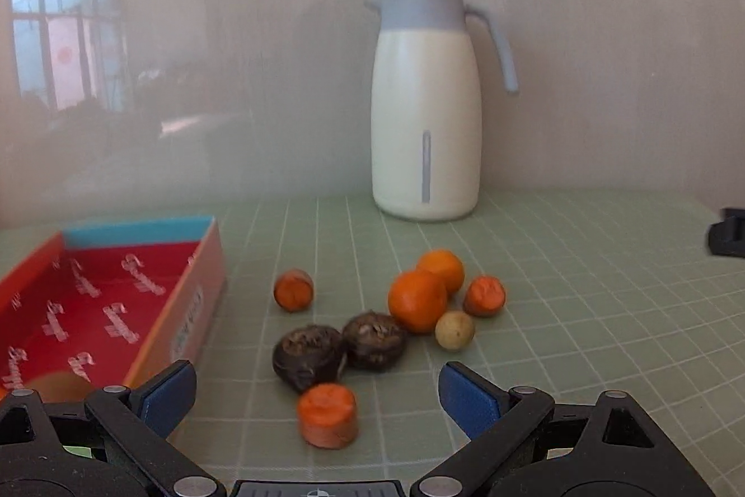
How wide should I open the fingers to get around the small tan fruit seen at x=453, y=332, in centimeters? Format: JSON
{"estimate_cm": 2.6}
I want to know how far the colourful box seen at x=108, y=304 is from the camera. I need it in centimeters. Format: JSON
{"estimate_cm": 33.6}
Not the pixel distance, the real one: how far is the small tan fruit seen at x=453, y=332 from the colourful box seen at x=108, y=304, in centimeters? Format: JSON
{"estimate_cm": 28.2}
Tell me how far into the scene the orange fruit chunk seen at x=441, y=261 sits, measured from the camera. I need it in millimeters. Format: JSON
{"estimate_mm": 307}
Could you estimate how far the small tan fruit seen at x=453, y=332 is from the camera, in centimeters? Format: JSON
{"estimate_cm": 25.0}
